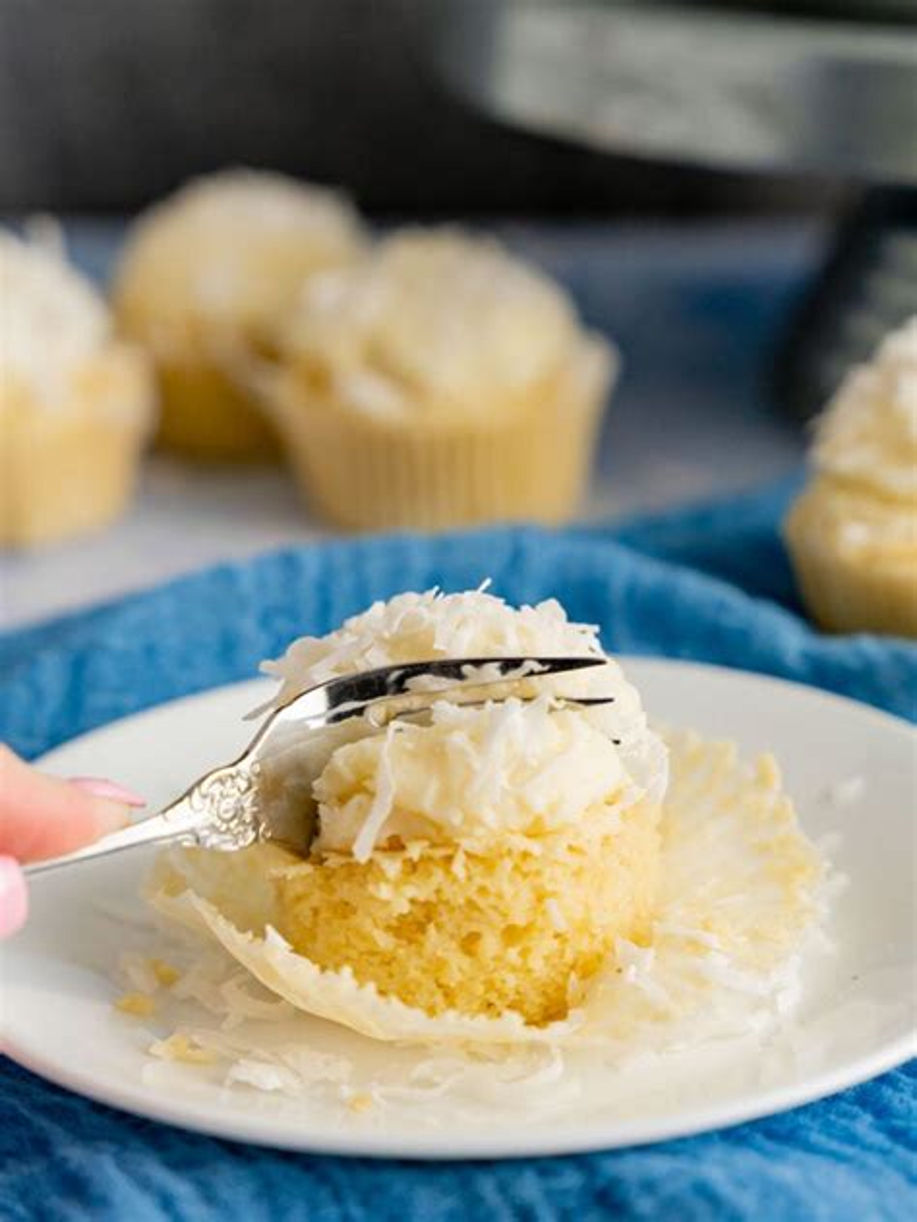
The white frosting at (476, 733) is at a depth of 449 millimeters.
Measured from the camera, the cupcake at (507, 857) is 454 millimeters away.
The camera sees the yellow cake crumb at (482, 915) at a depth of 456 millimeters.
